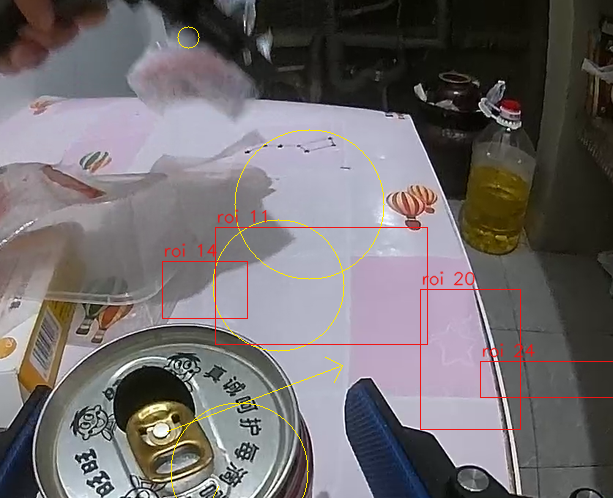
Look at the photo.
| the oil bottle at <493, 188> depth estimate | 38.8 inches |
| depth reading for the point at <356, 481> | 6.4 inches |
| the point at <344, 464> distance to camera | 6.7 inches |
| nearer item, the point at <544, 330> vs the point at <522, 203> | the point at <544, 330> |
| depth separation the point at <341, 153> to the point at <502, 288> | 22.0 inches |
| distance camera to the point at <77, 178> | 8.6 inches |
